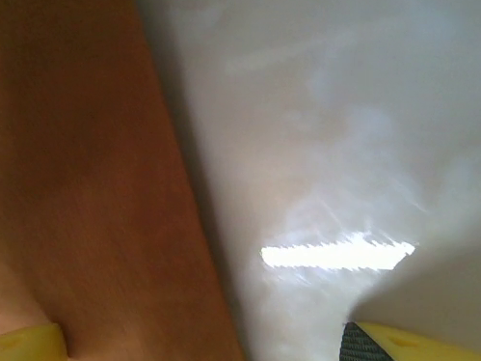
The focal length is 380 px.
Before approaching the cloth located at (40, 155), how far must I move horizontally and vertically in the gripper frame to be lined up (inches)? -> left 1.6, then up 1.6
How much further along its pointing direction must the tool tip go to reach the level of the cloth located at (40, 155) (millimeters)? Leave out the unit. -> 18
